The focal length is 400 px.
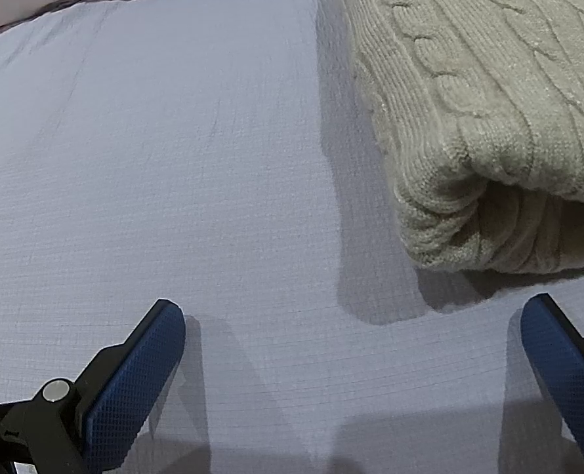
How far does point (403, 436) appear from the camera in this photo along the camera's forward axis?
0.095 metres

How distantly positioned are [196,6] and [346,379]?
0.790 feet

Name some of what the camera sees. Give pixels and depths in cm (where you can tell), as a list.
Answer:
- lilac bed sheet (93, 168): 16.3 cm
- beige cable-knit sweater (572, 90)

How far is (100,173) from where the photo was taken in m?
0.161

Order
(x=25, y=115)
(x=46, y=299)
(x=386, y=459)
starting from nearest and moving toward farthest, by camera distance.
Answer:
(x=386, y=459) < (x=46, y=299) < (x=25, y=115)

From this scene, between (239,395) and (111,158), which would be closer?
(239,395)

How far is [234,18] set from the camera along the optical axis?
0.214 metres

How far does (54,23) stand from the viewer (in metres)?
0.255

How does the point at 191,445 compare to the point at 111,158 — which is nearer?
the point at 191,445

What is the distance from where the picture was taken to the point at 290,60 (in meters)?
0.183

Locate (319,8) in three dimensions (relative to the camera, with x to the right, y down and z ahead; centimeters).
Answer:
(1.3, -13.3, 20.8)

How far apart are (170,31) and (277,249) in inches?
6.73

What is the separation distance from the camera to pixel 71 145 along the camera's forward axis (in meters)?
0.175

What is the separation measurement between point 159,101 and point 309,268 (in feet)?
0.381

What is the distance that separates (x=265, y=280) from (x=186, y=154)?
2.64 inches

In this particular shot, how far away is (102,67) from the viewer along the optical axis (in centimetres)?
20.8

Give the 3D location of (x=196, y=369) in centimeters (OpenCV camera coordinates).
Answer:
(-2.9, 3.9, 11.3)

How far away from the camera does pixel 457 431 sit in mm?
92
